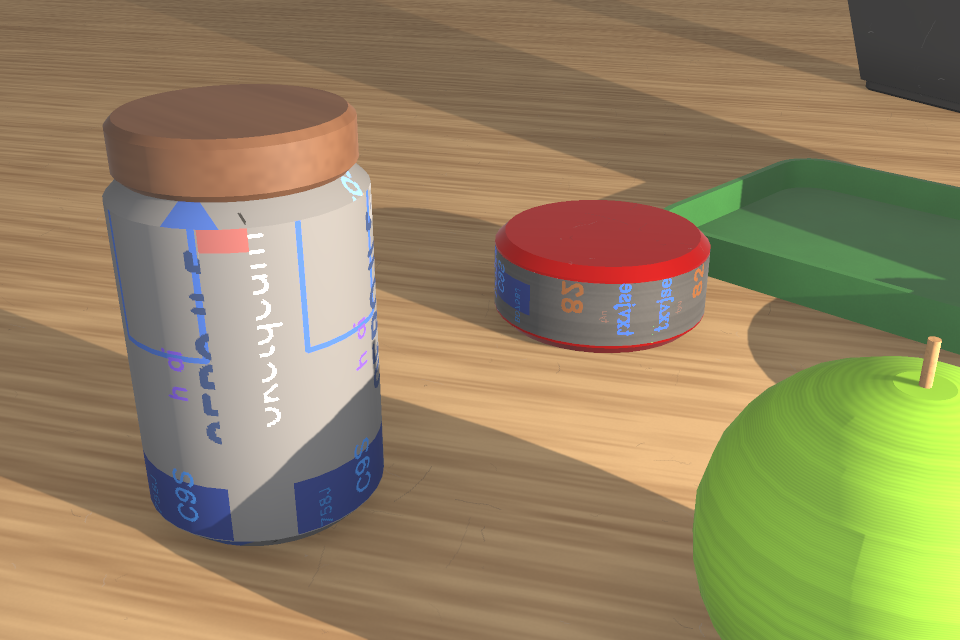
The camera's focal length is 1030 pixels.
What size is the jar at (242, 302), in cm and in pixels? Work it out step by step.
Actual size ≈ 12.4 cm
Endpoints: (230, 85), (256, 545)
Size in the image = √((256 − 230)² + (545 − 85)²) = 461 px
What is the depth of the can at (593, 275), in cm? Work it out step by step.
Actual size ≈ 8.1 cm
Endpoints: (495, 274), (707, 278)
Size in the image = √((707 − 495)² + (278 − 274)²) = 212 px
Distance from the camera = focal length × actual size ÷ size in the image = 1030 × 8.1 ÷ 212 = 39.4 cm
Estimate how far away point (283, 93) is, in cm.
27.6
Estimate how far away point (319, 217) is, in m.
0.247
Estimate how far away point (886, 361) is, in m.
0.218
